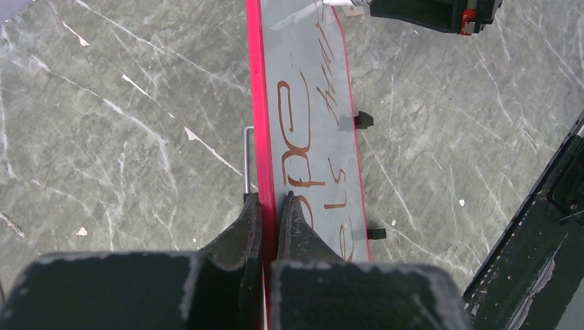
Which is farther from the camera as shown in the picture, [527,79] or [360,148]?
[527,79]

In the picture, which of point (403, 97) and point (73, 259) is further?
point (403, 97)

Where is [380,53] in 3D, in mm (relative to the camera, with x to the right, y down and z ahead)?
(133, -168, 440)

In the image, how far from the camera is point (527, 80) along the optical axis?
46.0 centimetres

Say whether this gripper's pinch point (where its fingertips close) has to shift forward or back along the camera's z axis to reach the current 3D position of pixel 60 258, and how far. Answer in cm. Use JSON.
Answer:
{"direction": "back", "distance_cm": 11.5}

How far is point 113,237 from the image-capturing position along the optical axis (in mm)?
366

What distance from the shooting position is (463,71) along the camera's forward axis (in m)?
0.450

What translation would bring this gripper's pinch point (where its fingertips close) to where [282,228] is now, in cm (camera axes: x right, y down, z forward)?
(0.3, 0.3, -4.9)

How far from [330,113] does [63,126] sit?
1.144 ft

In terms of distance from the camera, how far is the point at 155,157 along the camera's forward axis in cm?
38.5

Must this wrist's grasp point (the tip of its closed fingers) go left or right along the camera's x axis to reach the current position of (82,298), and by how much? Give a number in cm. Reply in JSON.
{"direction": "left", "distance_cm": 1.6}

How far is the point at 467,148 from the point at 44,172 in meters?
0.572

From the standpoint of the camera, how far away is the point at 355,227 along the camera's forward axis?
12.33 inches

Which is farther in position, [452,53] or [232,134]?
[452,53]

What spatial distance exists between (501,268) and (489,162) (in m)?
0.150

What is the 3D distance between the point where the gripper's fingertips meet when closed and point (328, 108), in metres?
0.136

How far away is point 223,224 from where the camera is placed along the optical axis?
1.252 feet

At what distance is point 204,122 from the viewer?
1.308 feet

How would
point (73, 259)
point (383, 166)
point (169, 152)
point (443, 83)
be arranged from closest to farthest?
point (73, 259), point (169, 152), point (383, 166), point (443, 83)

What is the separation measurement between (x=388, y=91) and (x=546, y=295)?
0.358 meters

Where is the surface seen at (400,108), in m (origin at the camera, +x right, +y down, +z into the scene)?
(0.159, -0.085, 0.430)

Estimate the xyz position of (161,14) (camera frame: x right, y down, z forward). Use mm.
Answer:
(-183, -215, 415)

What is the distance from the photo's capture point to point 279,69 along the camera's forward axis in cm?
15.9

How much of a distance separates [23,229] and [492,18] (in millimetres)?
520

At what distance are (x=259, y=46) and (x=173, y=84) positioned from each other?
1.008 feet

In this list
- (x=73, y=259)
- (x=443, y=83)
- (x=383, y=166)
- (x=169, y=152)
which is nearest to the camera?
(x=73, y=259)

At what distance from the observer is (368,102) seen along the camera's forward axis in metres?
0.427
